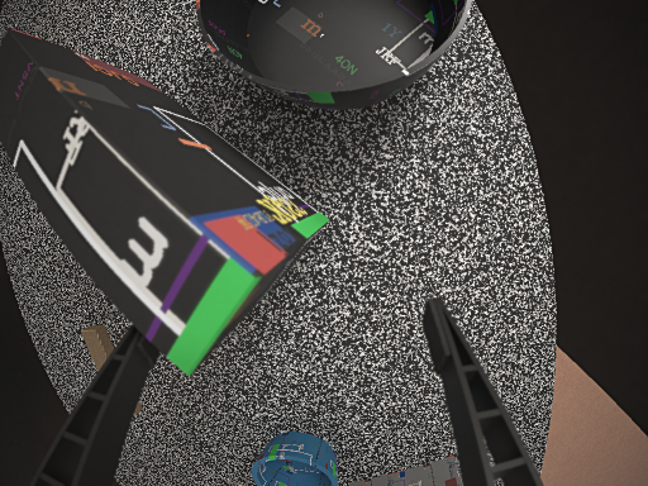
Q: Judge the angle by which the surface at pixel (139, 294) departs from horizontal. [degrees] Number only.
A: 0
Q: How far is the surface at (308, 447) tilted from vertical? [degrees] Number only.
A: 9
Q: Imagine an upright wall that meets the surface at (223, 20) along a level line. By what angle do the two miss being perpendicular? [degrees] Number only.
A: 83
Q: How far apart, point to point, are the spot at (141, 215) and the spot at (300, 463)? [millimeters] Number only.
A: 237
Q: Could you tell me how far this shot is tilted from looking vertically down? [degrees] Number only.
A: 12
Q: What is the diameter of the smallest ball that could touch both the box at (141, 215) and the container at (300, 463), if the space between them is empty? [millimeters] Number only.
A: 126
